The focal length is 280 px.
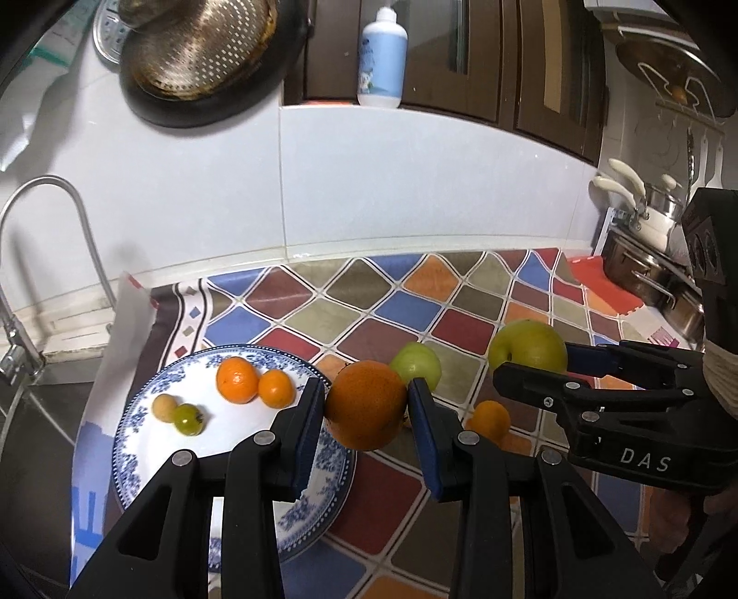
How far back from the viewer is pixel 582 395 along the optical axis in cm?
8.7

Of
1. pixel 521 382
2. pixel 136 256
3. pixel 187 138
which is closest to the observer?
pixel 521 382

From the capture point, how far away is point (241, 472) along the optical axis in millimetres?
61

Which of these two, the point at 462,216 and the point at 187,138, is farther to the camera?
the point at 462,216

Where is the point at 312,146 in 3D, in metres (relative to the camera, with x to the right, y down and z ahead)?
(-0.064, -0.203, 0.299)

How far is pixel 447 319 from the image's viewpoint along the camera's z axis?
35.1 centimetres

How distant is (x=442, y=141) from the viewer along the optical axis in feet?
1.10

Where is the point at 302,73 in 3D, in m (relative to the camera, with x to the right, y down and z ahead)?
(-0.088, -0.334, 0.282)

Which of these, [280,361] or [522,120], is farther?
[522,120]

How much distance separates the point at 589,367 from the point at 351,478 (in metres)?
0.18

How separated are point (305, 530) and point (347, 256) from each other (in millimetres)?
328

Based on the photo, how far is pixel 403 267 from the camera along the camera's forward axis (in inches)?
15.59

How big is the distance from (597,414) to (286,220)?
1.207 ft

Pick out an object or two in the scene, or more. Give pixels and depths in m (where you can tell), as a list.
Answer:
- small orange [489, 420]: 0.202 m
- white tiled wall [392, 184]: 0.358 m
- tiny yellow fruit [164, 407]: 0.194 m
- small green fruit [188, 418]: 0.187 m
- blue-and-white plate [139, 443]: 0.171 m
- bottle [382, 55]

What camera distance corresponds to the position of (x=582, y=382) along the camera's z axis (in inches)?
3.70

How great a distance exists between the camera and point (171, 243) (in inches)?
12.11

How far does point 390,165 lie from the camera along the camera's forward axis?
340 mm

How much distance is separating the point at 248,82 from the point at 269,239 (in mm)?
209
